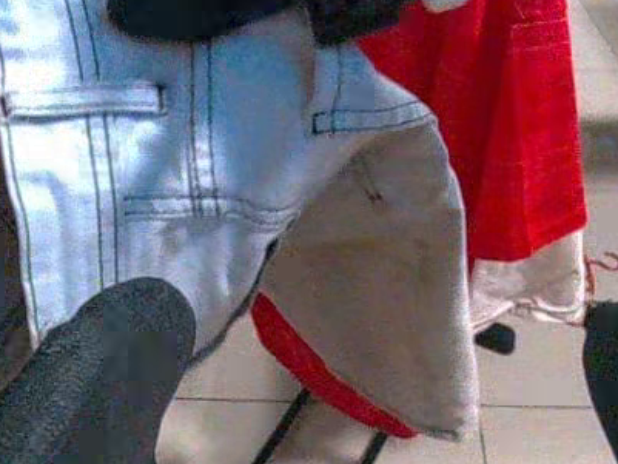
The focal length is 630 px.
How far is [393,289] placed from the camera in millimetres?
404

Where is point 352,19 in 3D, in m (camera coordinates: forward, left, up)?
(0.203, -0.014, 0.068)

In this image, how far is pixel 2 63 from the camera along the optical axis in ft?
0.720

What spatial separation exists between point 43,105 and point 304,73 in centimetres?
9.1

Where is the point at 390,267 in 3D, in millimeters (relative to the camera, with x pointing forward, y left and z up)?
(389, -51, -22)

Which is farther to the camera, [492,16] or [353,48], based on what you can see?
[492,16]

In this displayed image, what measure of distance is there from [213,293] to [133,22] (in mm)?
110

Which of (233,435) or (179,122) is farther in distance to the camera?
(233,435)

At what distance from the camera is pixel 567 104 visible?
1.581 feet

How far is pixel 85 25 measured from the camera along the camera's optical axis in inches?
8.78

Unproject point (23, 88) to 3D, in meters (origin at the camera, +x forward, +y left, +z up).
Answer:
(0.221, 0.098, 0.049)

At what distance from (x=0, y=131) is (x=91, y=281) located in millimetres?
61

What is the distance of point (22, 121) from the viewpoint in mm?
221

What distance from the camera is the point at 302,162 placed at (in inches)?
9.58

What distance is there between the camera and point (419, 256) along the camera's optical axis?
1.191 feet

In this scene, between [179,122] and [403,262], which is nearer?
[179,122]

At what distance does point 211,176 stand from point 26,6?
0.275 feet

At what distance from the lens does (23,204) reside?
223 mm

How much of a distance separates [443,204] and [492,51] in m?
0.196

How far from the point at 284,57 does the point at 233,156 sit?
41 mm

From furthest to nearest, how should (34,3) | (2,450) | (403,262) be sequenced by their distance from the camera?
(403,262)
(34,3)
(2,450)

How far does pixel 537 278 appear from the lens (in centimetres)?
61.5

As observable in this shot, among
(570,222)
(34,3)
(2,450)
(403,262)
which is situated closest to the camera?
(2,450)
